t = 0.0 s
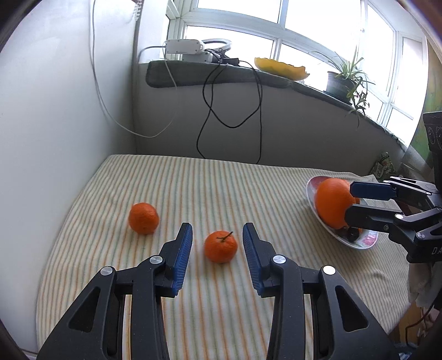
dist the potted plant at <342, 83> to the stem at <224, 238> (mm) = 686
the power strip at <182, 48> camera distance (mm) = 382
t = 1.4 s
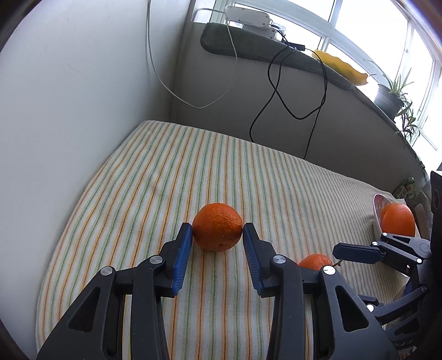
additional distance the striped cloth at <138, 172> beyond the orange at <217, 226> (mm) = 63
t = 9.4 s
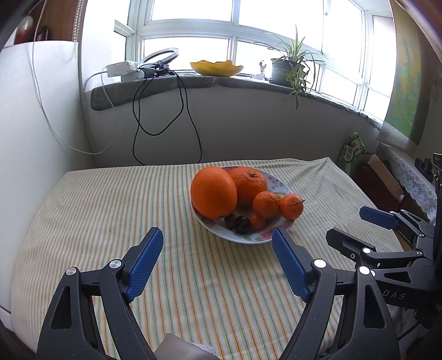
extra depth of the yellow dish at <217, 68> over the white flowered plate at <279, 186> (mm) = 152
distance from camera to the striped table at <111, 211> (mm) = 264
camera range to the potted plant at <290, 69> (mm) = 451
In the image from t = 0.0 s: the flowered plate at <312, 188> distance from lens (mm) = 279
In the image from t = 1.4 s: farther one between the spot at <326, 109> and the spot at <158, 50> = spot at <326, 109>
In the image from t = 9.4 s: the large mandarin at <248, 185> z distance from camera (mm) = 257
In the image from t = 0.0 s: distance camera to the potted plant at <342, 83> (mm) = 424
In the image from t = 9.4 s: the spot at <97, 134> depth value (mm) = 479
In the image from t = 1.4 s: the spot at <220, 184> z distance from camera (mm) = 187
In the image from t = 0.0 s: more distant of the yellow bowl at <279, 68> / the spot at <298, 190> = yellow bowl at <279, 68>
